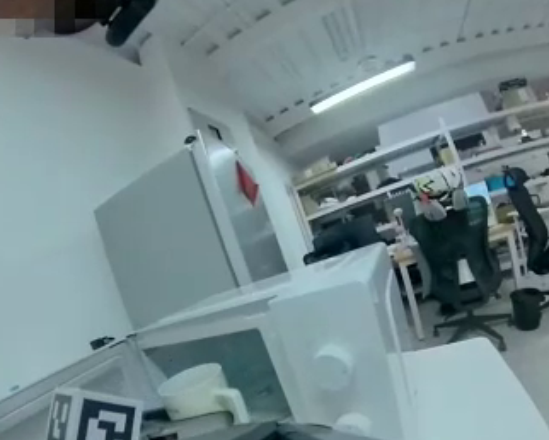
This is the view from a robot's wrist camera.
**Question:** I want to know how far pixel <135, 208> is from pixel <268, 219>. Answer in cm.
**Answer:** approx 53.6 cm

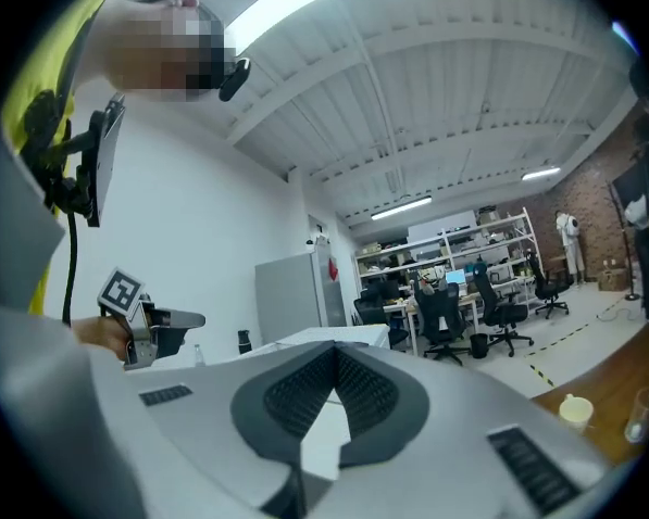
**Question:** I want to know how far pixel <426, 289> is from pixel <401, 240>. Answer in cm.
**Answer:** approx 347.2 cm

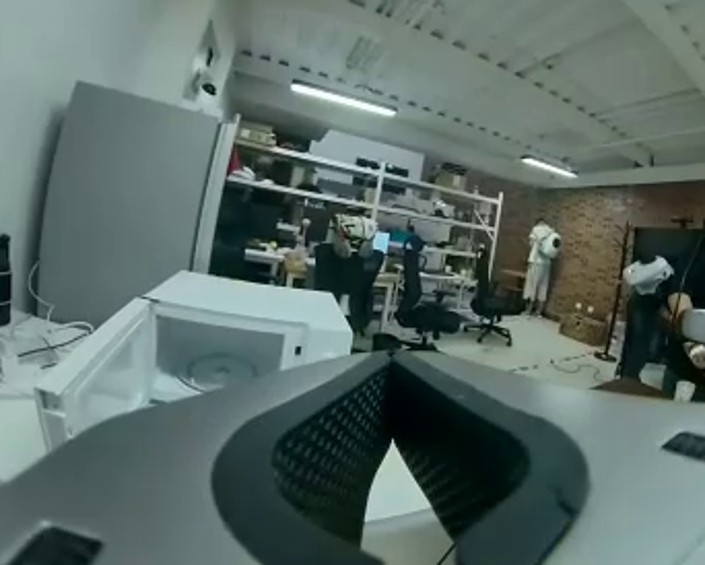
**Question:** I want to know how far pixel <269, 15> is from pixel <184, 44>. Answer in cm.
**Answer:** approx 159.0 cm

